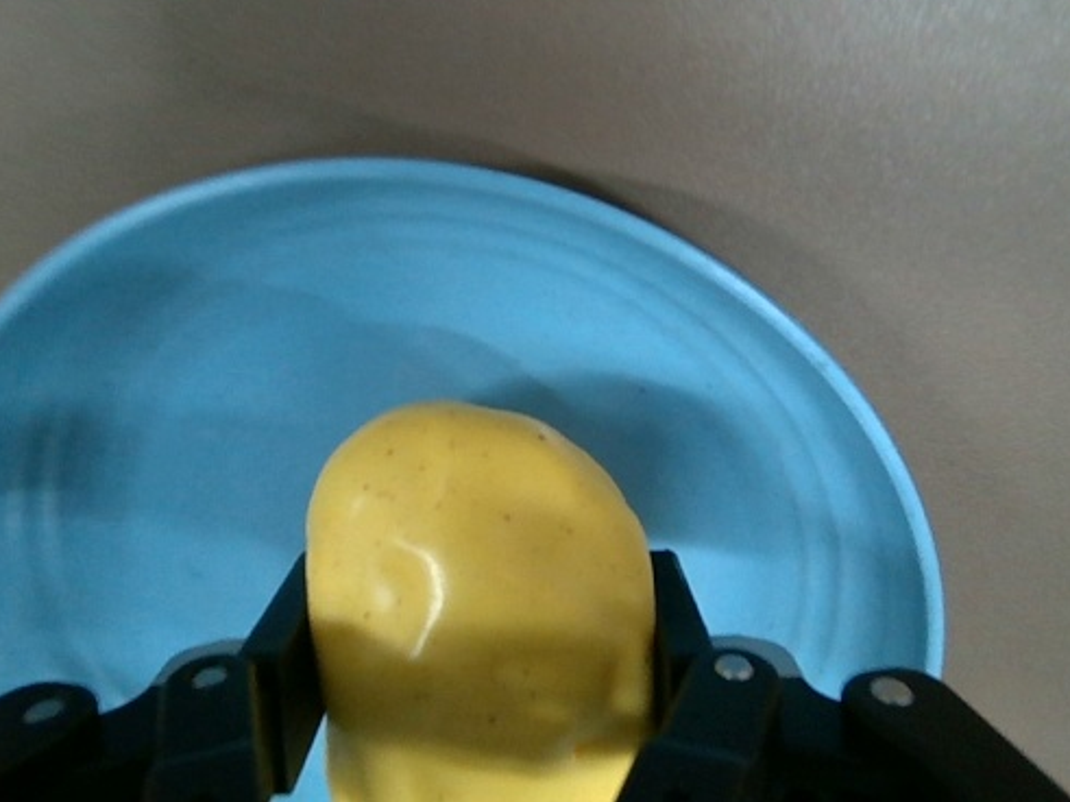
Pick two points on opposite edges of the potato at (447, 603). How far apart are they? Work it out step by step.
True size ≈ 5.5 cm
Edges: (308, 603), (652, 603)
Size in pixels = 652 - 308 = 344 px
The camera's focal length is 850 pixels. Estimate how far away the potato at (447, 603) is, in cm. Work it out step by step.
Depth = focal length · true size / size in pixels = 850 · 5.5 / 344 = 13.6 cm
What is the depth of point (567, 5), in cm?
14.5
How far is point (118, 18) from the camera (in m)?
0.152
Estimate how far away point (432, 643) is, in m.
0.126
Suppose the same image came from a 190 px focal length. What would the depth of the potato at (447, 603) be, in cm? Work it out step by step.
Depth = focal length · true size / size in pixels = 190 · 5.5 / 344 = 3.0 cm
